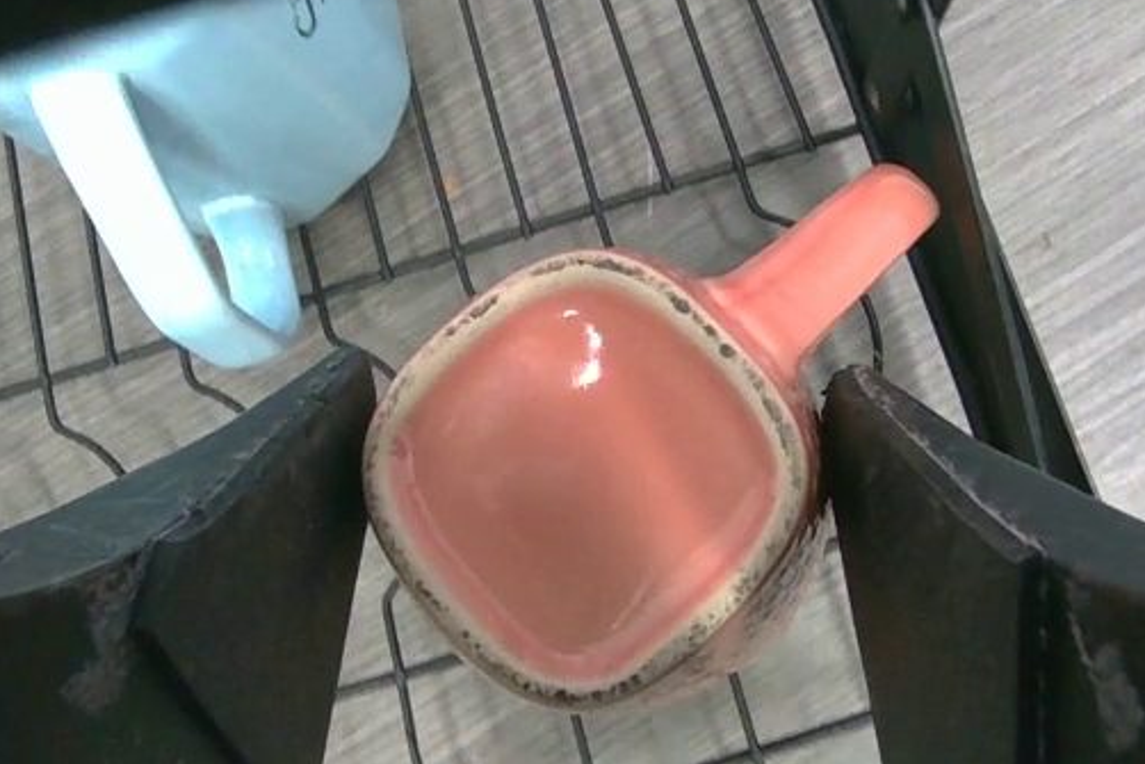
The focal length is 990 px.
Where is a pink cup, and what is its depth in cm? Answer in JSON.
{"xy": [589, 439], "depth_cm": 11.8}
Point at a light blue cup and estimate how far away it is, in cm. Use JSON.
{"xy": [213, 112], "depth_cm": 18.0}
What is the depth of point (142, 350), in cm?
25.1
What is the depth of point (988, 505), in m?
0.09
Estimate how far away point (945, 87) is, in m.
0.16
